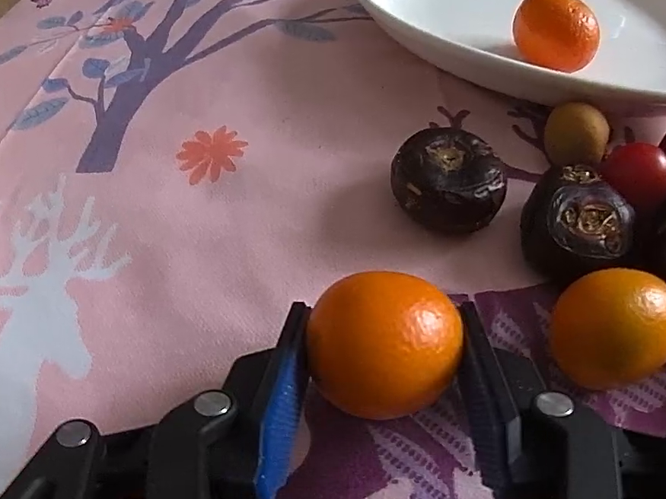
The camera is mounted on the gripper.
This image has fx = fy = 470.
If the arm was aimed at the orange @ (386, 337) but stopped at the cherry tomato @ (639, 172), on which side of its target did it miss, left or right?
Answer: Right
Taking horizontal pixel position as a number rising toward the right, does the orange @ (386, 337) score lower than the cherry tomato @ (639, 172)?
Answer: Yes
If you scatter-plot the objects' pixel coordinates on matplotlib's default y-up axes without inverting them, which of the cherry tomato @ (639, 172) or the orange @ (386, 337) is plotted higher?
Answer: The orange
